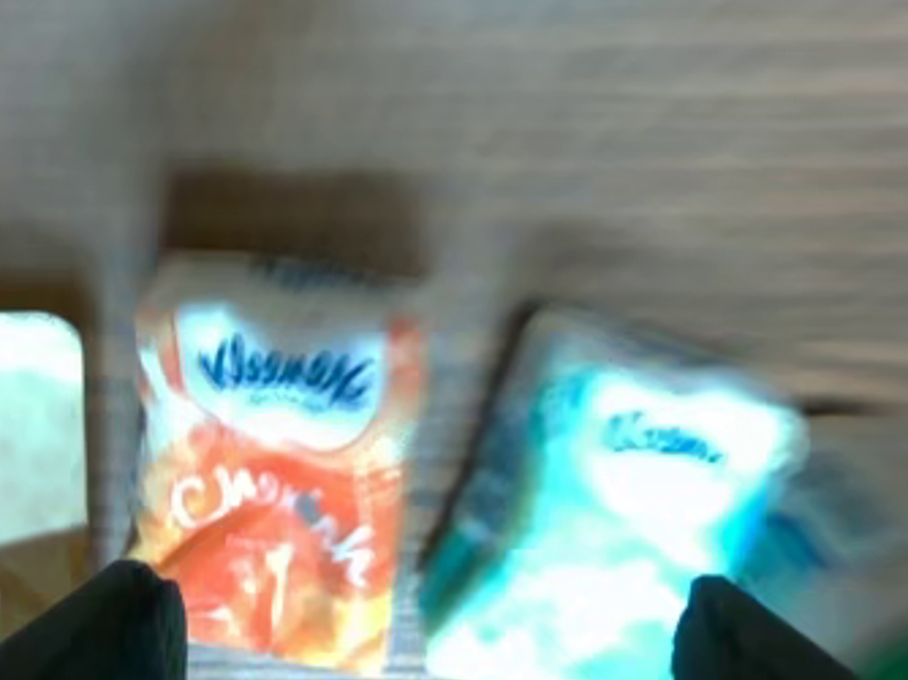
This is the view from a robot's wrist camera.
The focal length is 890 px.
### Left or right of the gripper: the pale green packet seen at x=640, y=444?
Right

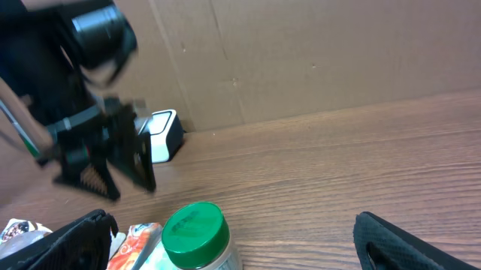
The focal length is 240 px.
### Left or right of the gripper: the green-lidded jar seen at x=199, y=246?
Left

